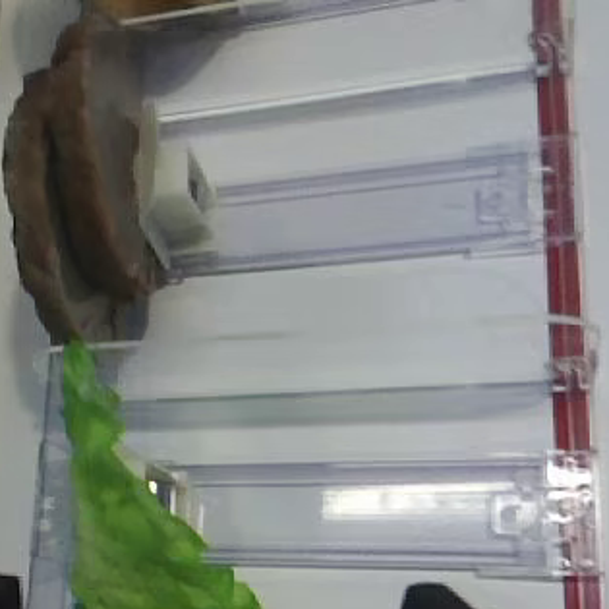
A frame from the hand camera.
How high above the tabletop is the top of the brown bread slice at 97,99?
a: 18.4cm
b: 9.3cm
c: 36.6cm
b
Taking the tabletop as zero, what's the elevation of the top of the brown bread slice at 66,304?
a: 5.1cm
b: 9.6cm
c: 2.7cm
b
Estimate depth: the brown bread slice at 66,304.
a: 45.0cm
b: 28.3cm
b
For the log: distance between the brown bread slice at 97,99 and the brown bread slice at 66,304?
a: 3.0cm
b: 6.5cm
b
